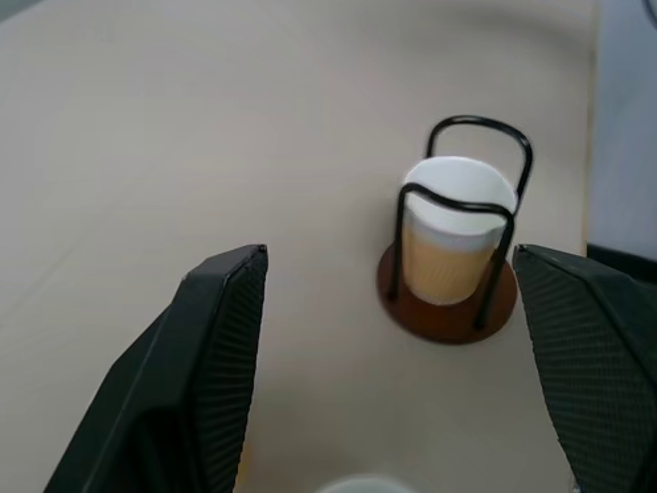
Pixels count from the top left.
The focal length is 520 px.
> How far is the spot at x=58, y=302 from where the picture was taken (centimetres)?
40.1
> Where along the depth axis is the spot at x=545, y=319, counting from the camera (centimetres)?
9.1
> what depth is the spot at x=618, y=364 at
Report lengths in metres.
0.067
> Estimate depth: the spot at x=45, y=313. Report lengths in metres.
0.394
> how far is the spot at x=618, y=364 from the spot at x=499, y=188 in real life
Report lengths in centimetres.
26.8
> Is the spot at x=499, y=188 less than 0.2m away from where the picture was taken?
No
